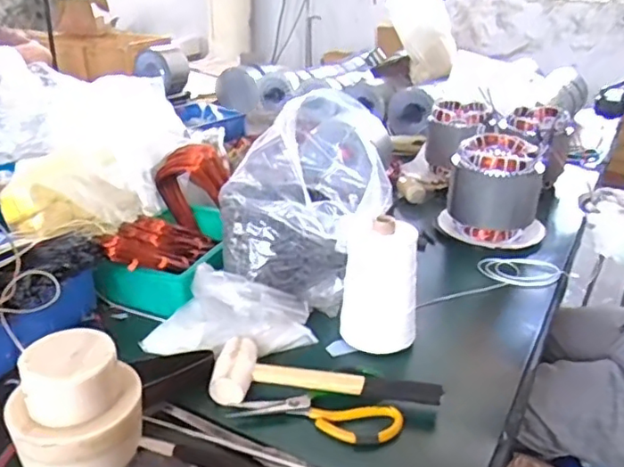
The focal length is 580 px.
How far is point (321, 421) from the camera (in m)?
0.633
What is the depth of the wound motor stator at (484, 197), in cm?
107.6
